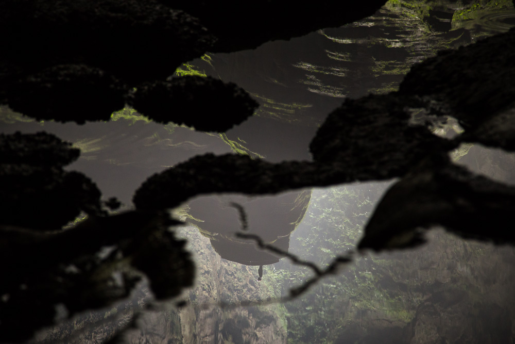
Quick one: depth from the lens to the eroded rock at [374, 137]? The eroded rock at [374, 137] sits about 4.3 feet away.
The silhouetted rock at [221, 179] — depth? Around 4.2 feet.
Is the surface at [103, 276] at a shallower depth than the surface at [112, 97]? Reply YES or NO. YES
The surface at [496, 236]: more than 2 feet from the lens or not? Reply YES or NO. YES
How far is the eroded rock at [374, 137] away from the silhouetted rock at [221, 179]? Straight line: 2.3 feet.
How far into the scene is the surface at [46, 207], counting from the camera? Its depth is about 4.4 feet.
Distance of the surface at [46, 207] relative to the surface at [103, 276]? About 1.9 feet, straight-line.
